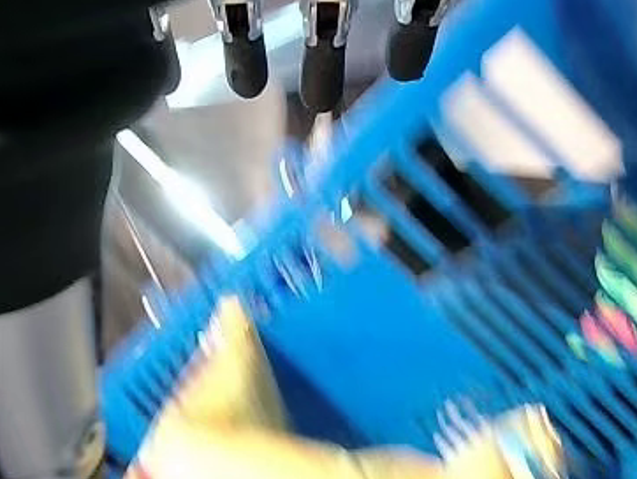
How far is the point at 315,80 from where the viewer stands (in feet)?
0.616

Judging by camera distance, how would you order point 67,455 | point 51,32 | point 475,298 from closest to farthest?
point 51,32, point 67,455, point 475,298

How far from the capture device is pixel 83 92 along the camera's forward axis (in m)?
0.058

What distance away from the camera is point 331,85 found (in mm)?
190

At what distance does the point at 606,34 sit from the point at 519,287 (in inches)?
4.93

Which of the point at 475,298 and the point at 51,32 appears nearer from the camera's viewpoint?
the point at 51,32

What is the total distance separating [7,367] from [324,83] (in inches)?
5.40

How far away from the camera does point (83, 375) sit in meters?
0.096

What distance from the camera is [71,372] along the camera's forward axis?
0.094 meters

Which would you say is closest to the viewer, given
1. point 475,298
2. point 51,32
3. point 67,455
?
point 51,32

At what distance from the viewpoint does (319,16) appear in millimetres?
165

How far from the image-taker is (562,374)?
0.972ft

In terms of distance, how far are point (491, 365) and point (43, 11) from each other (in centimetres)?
29.6

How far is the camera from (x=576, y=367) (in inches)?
11.51

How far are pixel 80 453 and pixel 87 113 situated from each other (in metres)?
0.074

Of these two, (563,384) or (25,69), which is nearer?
(25,69)

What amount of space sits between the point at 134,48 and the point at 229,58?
12.5 cm

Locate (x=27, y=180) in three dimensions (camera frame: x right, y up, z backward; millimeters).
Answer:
(-34, 7, -60)

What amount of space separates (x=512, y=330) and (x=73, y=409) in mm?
244

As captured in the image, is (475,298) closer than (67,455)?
No

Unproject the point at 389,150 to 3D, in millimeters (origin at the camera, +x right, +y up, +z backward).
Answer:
(32, 41, -259)

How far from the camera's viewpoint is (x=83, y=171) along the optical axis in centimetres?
6.7

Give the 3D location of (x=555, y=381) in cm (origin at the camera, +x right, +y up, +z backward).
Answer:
(11.5, -6.9, -29.9)
